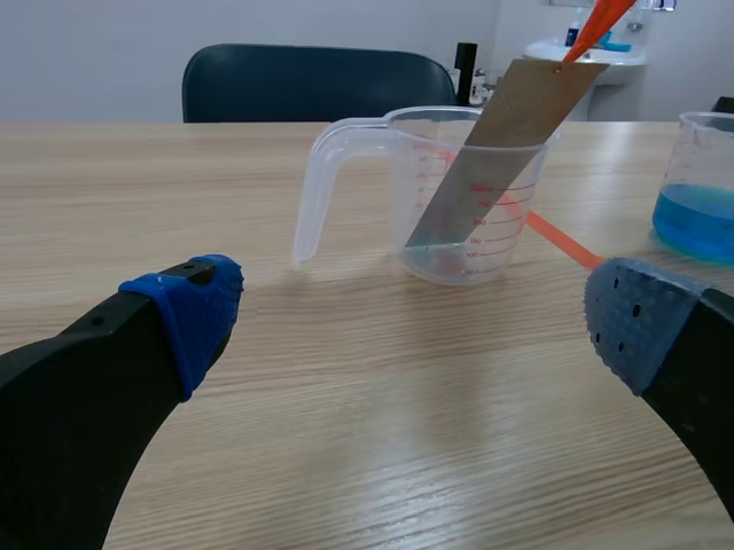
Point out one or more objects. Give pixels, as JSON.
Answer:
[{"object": "blue-liquid beaker", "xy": [702, 219]}]

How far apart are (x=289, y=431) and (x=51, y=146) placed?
0.44 metres

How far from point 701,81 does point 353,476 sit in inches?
122.33

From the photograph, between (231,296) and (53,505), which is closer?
(53,505)

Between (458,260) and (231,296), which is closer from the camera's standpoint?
(231,296)

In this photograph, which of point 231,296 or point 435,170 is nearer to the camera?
point 231,296

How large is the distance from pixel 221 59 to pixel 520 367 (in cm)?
65.3

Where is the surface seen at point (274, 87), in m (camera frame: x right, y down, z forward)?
(-0.149, -0.303, 0.694)

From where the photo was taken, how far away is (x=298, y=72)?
0.71m

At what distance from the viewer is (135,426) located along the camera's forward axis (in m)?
0.08

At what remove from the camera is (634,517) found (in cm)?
15.2

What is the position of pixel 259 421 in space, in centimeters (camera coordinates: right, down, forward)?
(-4.3, 5.4, 17.6)

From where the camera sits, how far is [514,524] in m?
0.15

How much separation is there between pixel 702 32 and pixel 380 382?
9.956 feet

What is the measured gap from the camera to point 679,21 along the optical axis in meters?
2.31

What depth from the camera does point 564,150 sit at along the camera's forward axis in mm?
563

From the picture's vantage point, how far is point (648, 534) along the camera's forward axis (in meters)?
0.15

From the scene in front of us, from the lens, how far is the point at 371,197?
1.261 ft
